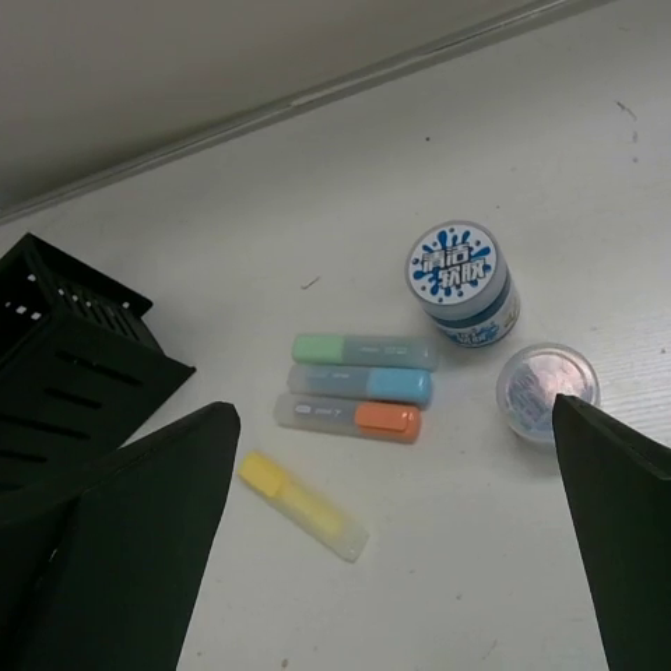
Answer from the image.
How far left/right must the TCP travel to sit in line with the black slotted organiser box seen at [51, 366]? left 0.253 m
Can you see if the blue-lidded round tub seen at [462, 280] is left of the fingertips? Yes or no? no
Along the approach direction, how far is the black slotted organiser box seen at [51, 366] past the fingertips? about 0.156 m
